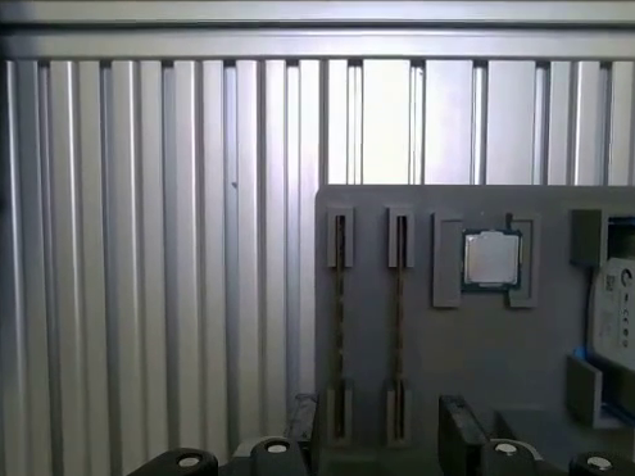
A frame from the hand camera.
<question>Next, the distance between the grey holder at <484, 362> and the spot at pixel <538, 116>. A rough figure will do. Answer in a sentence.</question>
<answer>The real-world distance between the grey holder at <484, 362> and the spot at pixel <538, 116> is approximately 16 cm.</answer>
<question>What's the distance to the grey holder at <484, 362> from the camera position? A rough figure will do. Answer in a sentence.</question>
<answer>The grey holder at <484, 362> sits 31 cm from the camera.</answer>
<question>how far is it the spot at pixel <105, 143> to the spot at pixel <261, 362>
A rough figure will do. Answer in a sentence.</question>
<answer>The spot at pixel <105, 143> and the spot at pixel <261, 362> are 17 cm apart.</answer>
